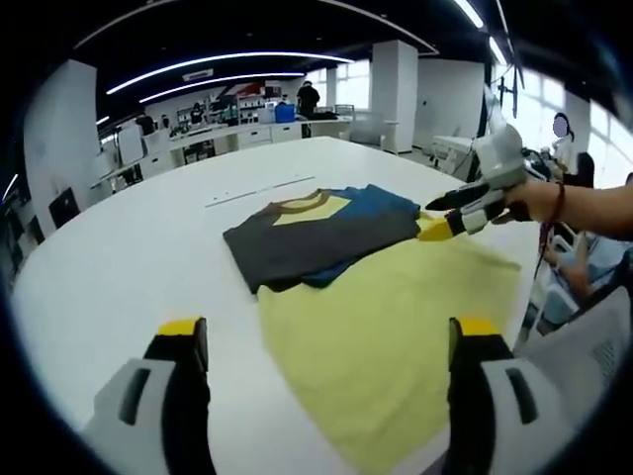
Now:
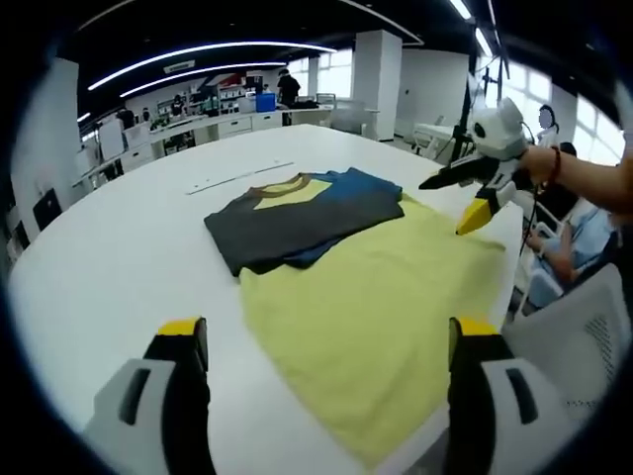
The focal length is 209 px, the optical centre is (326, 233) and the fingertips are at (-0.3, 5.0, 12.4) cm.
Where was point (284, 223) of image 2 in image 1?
[302, 240]
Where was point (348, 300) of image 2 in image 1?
[363, 320]
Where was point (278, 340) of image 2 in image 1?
[293, 359]
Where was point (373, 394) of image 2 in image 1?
[381, 410]
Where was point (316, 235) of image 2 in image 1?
[333, 253]
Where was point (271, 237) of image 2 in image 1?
[290, 255]
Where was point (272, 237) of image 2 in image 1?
[291, 254]
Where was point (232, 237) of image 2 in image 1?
[252, 253]
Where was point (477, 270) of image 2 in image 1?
[493, 290]
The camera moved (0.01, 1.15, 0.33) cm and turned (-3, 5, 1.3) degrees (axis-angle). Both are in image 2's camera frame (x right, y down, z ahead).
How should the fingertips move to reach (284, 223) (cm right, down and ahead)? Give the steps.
Match in image 1: (302, 240)
Lens distortion: small
With the camera's turn undone = (302, 240) rotated by (3, -5, -1.3) degrees = (283, 230)
Parallax in y = 230 - 223 = 7 px, too small to triangulate
Estimated depth ≈ 30.8 cm
Right of the camera = (x - centre x) · depth / focal length = (284 - 326) · 30.8 / 209 = -6.2 cm
Down from the camera = (y - centre y) · depth / focal length = (223 - 233) · 30.8 / 209 = -1.5 cm
Offset = (right, down, depth) - fingertips = (-6.2, -1.5, 30.8) - (-0.3, 5.0, 12.4) = (-5.9, -6.5, 18.4) cm
Is that point where the fingertips would close? no
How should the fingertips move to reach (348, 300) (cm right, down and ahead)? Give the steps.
Match in image 1: (363, 320)
Lens distortion: small
With the camera's turn undone = (363, 320) rotated by (3, -5, -1.3) degrees = (346, 306)
Parallax in y = 306 - 300 = 6 px, too small to triangulate
Estimated depth ≈ 21.1 cm
Right of the camera ≈ 2.4 cm
Down from the camera ≈ 7.1 cm
Offset = (right, down, depth) - fingertips = (2.4, 7.1, 21.1) - (-0.3, 5.0, 12.4) = (2.7, 2.1, 8.7) cm
Is that point where the fingertips would close? no
